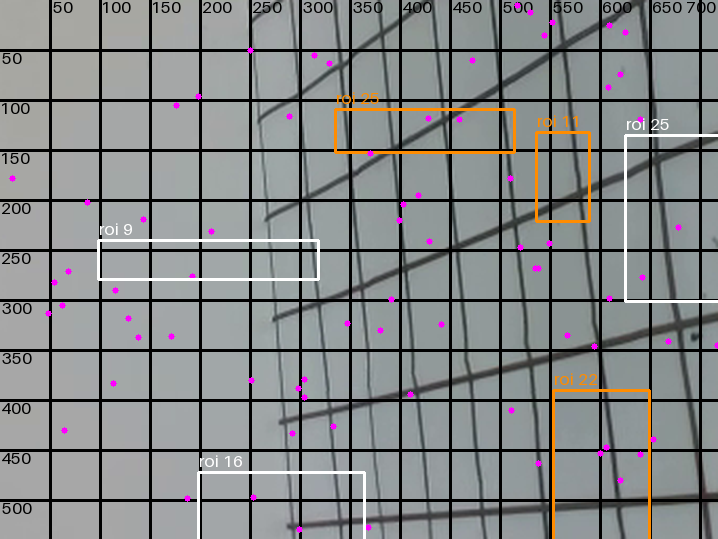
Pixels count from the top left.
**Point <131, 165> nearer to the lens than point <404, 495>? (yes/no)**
No.

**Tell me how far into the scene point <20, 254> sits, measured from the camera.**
548 millimetres.

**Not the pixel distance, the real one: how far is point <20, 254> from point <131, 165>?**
66 millimetres.

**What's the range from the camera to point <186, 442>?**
567 millimetres.

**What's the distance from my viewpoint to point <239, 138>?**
616 millimetres.

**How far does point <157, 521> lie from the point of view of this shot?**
553 millimetres.

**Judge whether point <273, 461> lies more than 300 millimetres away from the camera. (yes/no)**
Yes.

